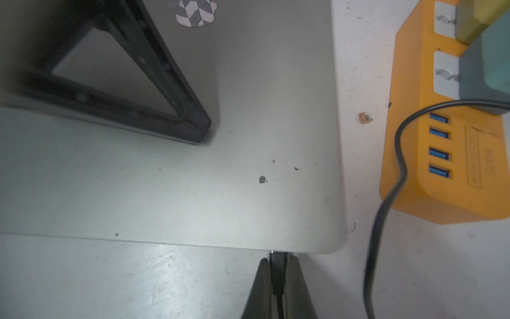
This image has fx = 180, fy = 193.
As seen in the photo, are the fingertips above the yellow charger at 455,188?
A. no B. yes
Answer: A. no
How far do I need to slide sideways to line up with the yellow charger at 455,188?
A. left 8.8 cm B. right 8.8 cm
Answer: B. right 8.8 cm
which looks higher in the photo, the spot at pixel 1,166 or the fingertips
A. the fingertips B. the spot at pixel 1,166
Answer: B. the spot at pixel 1,166
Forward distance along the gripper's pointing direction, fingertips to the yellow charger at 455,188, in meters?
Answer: 0.012 m
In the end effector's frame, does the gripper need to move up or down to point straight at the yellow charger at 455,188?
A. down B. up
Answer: B. up
